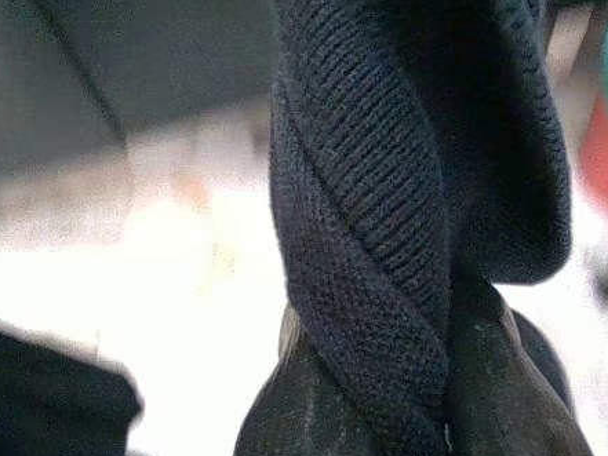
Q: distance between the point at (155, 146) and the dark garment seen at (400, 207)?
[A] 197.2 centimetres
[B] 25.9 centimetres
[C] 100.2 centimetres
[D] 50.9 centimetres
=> [C]
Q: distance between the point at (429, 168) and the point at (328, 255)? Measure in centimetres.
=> 1.5 centimetres
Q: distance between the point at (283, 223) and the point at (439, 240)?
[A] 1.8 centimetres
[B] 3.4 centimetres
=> [A]
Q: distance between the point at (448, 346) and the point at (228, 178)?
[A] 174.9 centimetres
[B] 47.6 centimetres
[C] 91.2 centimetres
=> [C]
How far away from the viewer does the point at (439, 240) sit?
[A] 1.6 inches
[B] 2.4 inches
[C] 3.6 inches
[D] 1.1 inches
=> [B]
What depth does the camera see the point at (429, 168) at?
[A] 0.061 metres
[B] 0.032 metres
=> [A]
